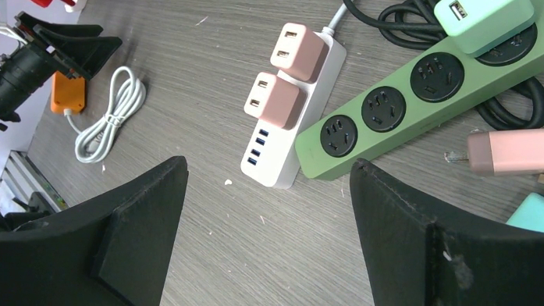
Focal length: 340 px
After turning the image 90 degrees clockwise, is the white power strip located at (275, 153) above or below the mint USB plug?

Above.

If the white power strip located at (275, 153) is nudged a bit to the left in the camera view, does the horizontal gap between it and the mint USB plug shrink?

No.

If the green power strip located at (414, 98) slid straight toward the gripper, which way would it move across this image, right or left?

Left.

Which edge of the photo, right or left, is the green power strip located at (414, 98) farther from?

Left.

